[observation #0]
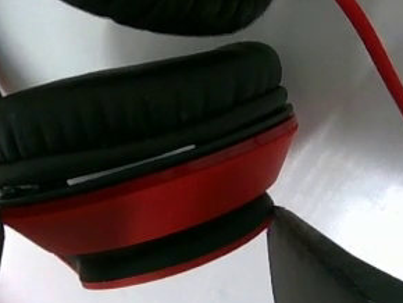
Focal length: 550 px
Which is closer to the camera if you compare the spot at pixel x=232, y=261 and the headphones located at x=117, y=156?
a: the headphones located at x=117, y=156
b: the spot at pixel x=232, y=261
a
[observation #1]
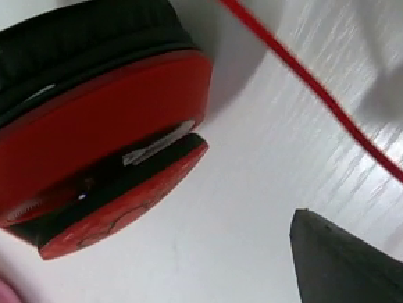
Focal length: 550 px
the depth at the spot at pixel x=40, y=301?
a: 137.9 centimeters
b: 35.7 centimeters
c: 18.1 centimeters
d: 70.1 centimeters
b
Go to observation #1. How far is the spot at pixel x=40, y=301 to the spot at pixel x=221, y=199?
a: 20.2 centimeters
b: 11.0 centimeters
a
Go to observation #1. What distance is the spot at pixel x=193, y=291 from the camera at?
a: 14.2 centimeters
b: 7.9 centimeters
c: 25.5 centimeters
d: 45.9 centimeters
c
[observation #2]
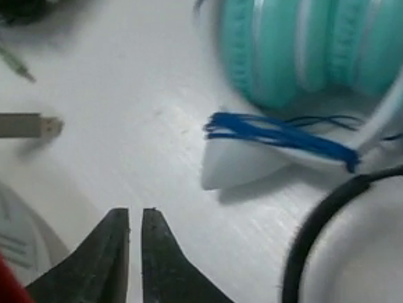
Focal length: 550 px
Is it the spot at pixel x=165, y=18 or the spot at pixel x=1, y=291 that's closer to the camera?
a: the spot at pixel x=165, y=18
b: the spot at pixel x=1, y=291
b
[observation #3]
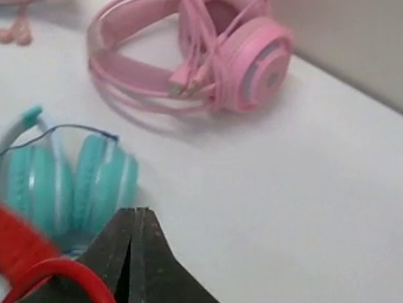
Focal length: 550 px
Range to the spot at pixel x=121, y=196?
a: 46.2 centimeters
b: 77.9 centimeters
a
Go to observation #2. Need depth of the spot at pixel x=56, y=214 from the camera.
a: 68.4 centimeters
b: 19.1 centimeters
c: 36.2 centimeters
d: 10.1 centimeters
c
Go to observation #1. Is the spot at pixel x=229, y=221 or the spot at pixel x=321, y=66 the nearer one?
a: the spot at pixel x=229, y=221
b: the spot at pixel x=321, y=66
b
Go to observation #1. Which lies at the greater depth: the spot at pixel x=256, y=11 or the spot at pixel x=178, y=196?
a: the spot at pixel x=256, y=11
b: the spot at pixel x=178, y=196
b
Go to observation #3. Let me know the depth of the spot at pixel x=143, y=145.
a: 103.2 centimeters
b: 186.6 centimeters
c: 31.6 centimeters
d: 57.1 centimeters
d
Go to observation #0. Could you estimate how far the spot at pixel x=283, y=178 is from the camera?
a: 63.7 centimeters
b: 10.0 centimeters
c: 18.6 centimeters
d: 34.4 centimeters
c
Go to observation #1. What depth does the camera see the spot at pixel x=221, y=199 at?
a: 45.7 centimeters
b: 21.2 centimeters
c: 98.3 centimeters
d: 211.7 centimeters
b
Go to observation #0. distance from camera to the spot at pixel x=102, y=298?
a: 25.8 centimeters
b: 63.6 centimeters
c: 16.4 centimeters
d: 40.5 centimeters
a
